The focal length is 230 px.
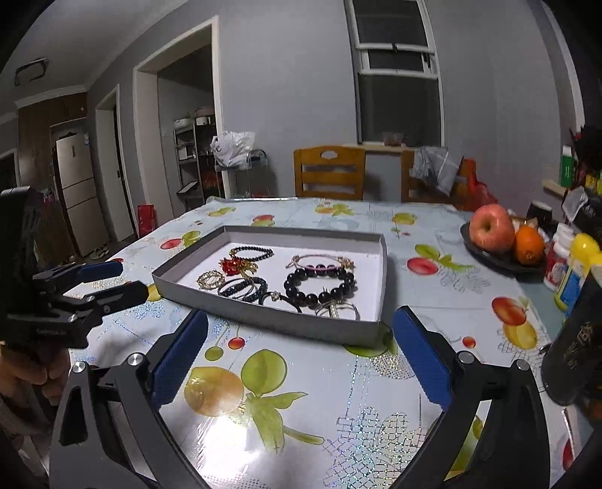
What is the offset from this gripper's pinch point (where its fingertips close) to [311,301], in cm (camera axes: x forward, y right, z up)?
(12.7, 1.4, -2.6)

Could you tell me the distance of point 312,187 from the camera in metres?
1.362

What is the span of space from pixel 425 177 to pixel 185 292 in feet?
3.706

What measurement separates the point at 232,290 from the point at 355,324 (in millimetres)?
172

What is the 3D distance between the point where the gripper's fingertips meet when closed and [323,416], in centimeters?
9.5

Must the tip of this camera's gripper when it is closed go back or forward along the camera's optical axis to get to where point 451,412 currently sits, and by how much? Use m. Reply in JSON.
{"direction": "back", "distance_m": 0.086}

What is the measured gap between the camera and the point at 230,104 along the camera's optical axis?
1342mm

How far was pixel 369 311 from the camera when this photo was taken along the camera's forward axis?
0.803 ft

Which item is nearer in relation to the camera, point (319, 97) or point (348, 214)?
point (348, 214)

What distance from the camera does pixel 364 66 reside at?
3.512ft

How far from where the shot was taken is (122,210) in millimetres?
2720

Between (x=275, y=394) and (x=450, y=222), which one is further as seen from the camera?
(x=450, y=222)

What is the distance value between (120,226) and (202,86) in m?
2.326

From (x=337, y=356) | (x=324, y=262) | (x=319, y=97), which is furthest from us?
(x=319, y=97)

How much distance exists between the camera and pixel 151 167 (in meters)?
2.034

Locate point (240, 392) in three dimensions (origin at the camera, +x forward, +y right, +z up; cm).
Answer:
(16.3, -4.9, -12.3)

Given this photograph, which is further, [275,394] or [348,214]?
[348,214]

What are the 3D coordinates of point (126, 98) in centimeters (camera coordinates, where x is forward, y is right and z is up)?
(157.1, -184.3, 159.2)

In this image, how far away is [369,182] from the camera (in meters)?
1.310

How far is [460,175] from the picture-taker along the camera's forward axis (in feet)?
3.059

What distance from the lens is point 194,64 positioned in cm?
209.0

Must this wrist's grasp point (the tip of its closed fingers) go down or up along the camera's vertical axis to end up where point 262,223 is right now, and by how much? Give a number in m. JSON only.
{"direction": "up", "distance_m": 0.092}

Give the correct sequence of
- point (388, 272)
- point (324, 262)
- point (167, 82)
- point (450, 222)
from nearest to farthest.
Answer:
point (388, 272), point (324, 262), point (450, 222), point (167, 82)

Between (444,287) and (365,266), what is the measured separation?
0.399 feet

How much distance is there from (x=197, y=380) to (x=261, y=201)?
1.981 feet

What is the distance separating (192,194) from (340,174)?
195.0cm

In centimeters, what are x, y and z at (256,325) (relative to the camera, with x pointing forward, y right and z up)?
(23.6, -4.5, -8.5)
